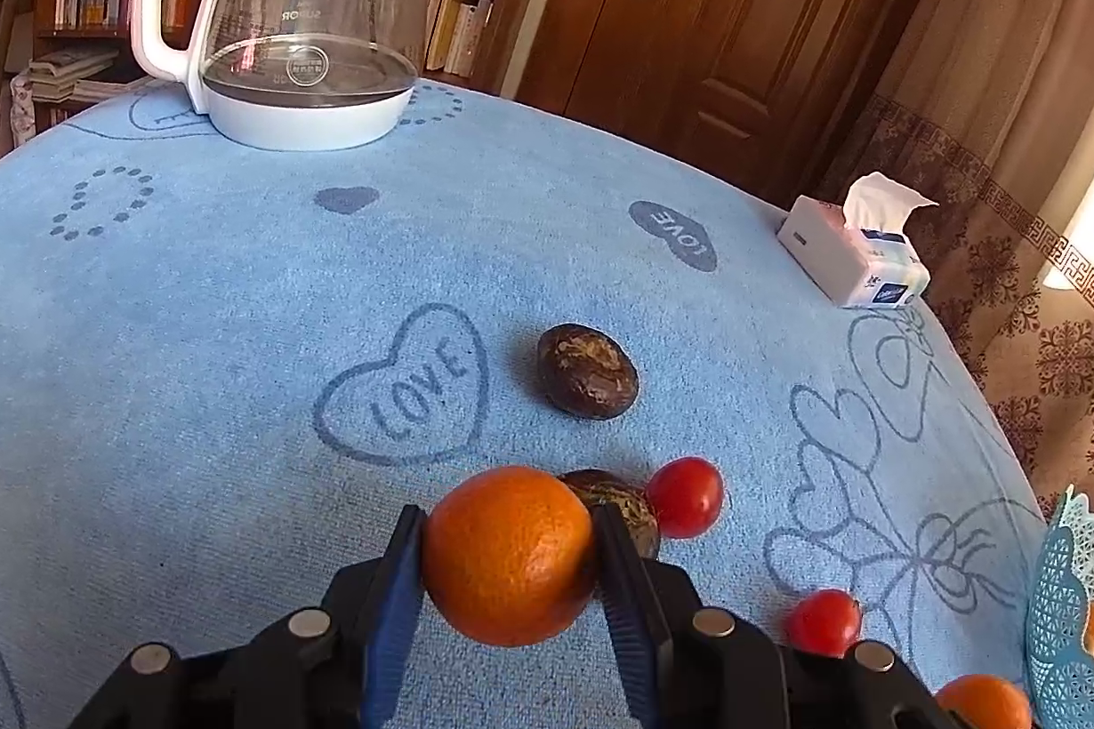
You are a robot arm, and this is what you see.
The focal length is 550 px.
**Question:** In a camera coordinate system whose z axis points into the scene, would the red tomato at x=687, y=488 sit at a higher z than the orange at x=509, y=568?
**Answer:** Yes.

**Question:** If the image were flipped so that up becomes down, which side of the red tomato at x=687, y=488 would the orange at x=509, y=568 be on, right or left?
**Answer:** Left.

**Question:** Listing them right to left as the camera sees them, which should I name first, the orange at x=509, y=568 or the red tomato at x=687, y=488?
**Answer:** The red tomato.

**Question:** Suppose a lens blur is added that grows stronger with distance from the camera. Which of the orange at x=509, y=568 or the red tomato at x=687, y=488 would be more blurred?
**Answer:** The red tomato.

